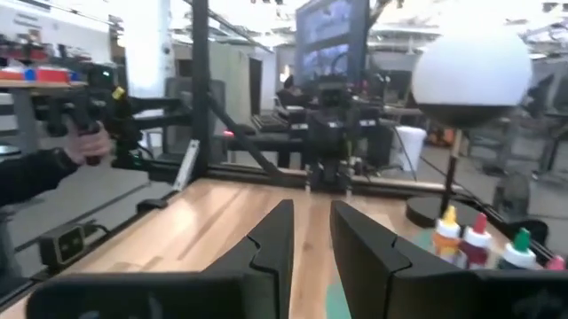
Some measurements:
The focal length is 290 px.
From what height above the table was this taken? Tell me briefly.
It's 11.1 in up.
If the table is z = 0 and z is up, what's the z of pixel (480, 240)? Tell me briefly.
It's 3.8 in up.
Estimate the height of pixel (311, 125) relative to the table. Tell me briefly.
Its height is 7.4 in.
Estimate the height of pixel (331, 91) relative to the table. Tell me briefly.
Its height is 10.0 in.
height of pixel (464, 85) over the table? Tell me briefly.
It's 11.2 in up.
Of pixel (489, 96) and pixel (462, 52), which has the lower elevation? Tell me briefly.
It's pixel (489, 96).
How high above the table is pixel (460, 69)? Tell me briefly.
It's 12.3 in up.
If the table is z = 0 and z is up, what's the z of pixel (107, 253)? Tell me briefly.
Its height is 0.0 in.
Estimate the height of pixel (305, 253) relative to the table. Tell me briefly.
Its height is 0.0 in.
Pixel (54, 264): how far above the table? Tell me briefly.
Its height is 0.8 in.
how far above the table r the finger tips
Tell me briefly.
The tips are 9.2 in up.
